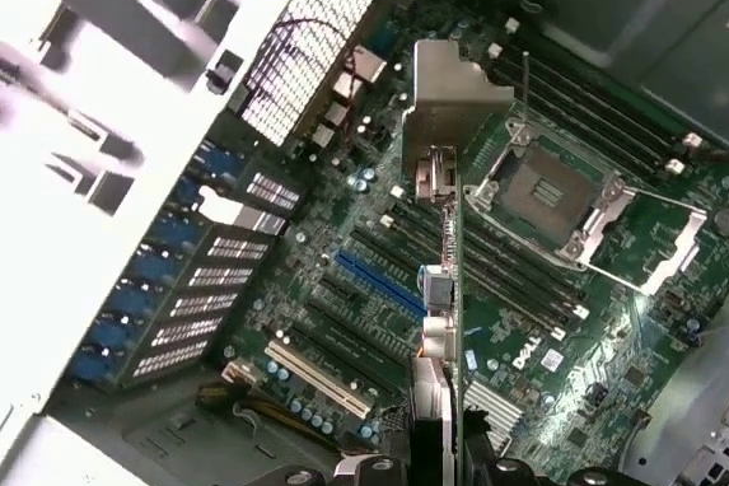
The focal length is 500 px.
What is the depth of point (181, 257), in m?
0.26
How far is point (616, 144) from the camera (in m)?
0.34
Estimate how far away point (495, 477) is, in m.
0.10
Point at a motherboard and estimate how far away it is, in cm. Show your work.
Pixel: (608, 244)
Opposite edges: (294, 150), (666, 381)
Apparent size = sqrt((666 - 294)**2 + (381 - 150)**2) = 438 px
Actual size ~ 30.1 cm
Depth = focal length * actual size / apparent size = 500 * 30.1 / 438 = 34.4 cm
